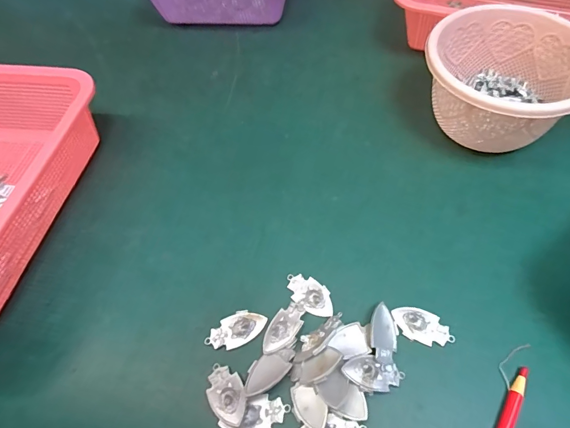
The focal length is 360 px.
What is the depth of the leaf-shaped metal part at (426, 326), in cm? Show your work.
Endpoints: (392, 317), (454, 337)
Actual span ≈ 5.0 cm
Apparent span = √((454 - 392)² + (337 - 317)²) = 65 px
Depth = focal length · actual span / apparent span = 360 · 5.0 / 65 = 27.7 cm
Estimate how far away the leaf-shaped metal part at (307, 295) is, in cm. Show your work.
Endpoints: (287, 278), (333, 310)
Actual span ≈ 4.6 cm
Apparent span = √((333 - 287)² + (310 - 278)²) = 56 px
Depth = focal length · actual span / apparent span = 360 · 4.6 / 56 = 29.6 cm
